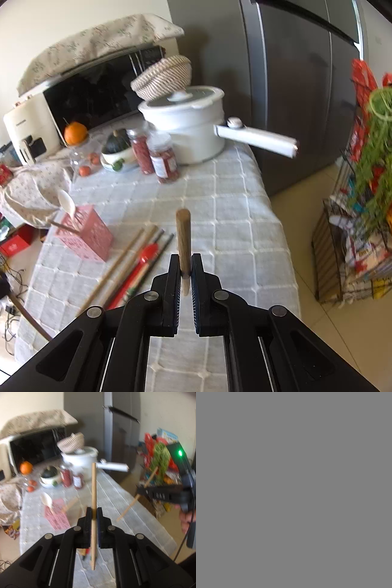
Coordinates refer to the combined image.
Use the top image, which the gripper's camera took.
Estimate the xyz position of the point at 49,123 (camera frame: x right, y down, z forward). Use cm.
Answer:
(-59.2, -31.8, 54.4)

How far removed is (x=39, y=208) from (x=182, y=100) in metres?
0.749

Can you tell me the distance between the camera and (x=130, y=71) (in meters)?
0.520

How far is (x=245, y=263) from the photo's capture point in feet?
0.971

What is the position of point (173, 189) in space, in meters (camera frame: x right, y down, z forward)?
(-0.056, -0.017, 0.461)

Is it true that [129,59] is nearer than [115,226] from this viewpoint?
No

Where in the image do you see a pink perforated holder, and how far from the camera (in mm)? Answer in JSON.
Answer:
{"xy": [84, 237], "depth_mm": 280}

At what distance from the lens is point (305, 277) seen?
52.0cm

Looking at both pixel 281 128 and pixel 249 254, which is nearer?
pixel 249 254

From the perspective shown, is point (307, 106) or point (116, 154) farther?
point (307, 106)

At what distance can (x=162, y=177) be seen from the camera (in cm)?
46.6

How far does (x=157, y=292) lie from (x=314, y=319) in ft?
2.063

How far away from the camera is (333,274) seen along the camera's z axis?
35.8 centimetres

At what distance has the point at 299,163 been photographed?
2.419 feet

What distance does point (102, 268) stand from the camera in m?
0.320

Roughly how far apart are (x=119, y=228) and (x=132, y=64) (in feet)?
1.780

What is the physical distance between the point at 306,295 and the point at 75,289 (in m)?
0.662

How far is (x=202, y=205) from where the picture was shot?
0.409 meters
